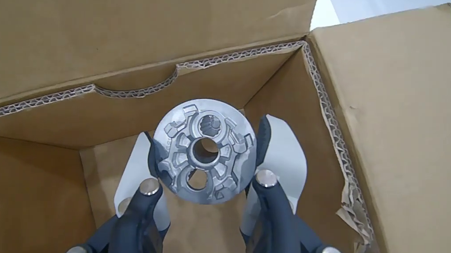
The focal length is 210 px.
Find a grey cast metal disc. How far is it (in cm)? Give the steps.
Position in the image: (229, 169)
Endpoints: (200, 99), (212, 204)
Span in the image = √((212 - 200)² + (204 - 99)²) = 106 px
Real span ≈ 5.5 cm
Distance from the camera = focal length × real span / span in the image = 210 × 5.5 / 106 = 10.9 cm
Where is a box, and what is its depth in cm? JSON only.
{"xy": [85, 14], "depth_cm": 10.3}
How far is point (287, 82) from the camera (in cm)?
17.6
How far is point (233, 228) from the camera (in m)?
0.26
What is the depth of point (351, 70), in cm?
14.4
